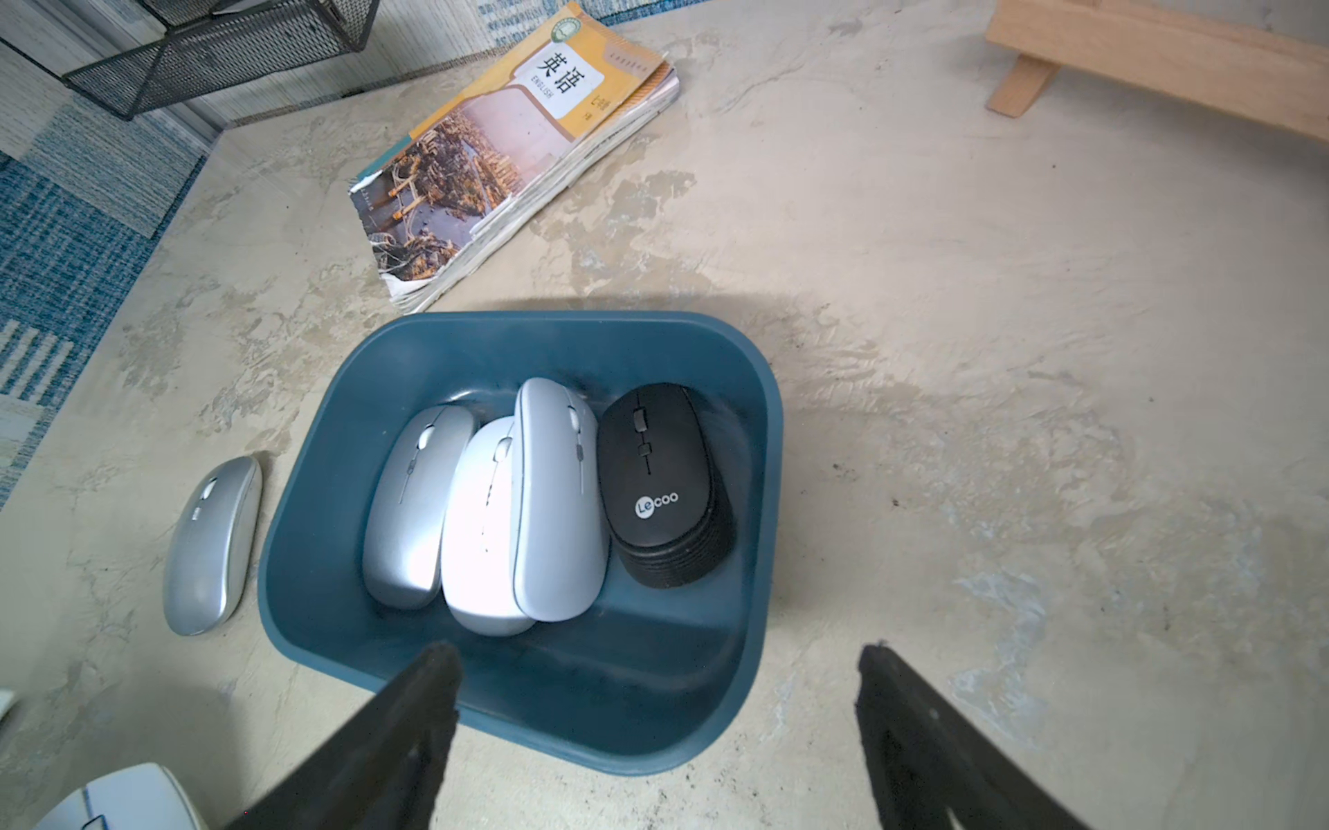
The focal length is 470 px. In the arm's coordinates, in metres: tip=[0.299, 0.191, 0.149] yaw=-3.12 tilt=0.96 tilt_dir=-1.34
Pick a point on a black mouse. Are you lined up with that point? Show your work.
Black mouse: at (657, 482)
Where the gripper would land if lowered vertically: (746, 670)
Gap right in the picture ≈ -0.030 m
Gap up in the picture ≈ 0.073 m
Picture right, in the arm's axes = (cos(yaw), sin(yaw)) = (cos(-3.12), sin(-3.12)) = (-1.000, -0.022)
Picture up, in the arm's axes = (-sin(yaw), cos(yaw)) = (0.022, -1.000)
Move = gap right × picture right + gap up × picture up = -0.030 × (-1.000, -0.022) + 0.073 × (0.022, -1.000) = (0.032, -0.072) m
Goal = tip + move = (0.299, 0.191) + (0.032, -0.072) = (0.331, 0.119) m
Distance to move = √(0.032² + (-0.072)²) = 0.079 m
Lined up (within 0.02 m)? 0.079 ≥ 0.02, so no
